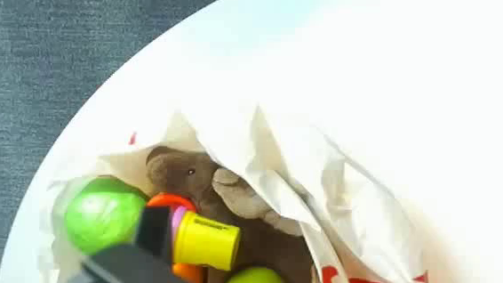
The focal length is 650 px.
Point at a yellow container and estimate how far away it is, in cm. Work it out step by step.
Position in the image: (206, 242)
Edge pixels: (202, 264), (209, 219)
Size in pixels = √((209 - 202)² + (264 - 219)²) = 46 px
Actual size ≈ 3.8 cm
Depth = focal length × actual size / size in pixels = 650 × 3.8 / 46 = 53.7 cm
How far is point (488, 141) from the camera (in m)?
0.566
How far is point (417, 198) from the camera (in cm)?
59.4
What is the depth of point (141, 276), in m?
0.118
